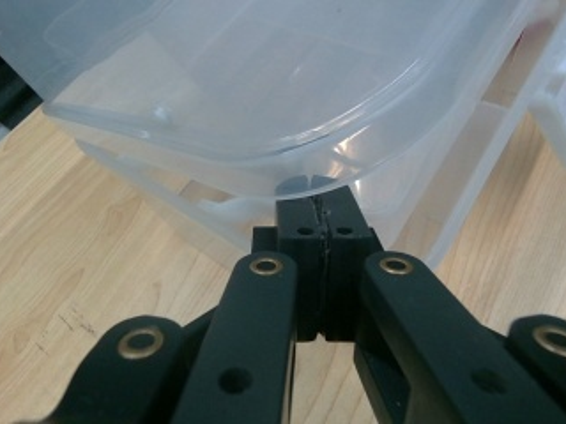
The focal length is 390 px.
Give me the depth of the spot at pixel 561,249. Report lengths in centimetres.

21.3 centimetres.

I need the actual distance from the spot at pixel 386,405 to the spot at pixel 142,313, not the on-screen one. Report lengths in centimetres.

20.6 centimetres.

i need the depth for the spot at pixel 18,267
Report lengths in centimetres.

28.0 centimetres.

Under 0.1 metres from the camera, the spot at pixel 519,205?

No.

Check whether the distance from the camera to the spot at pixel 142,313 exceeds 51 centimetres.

No.

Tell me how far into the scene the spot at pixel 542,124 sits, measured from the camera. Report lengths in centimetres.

17.1 centimetres.

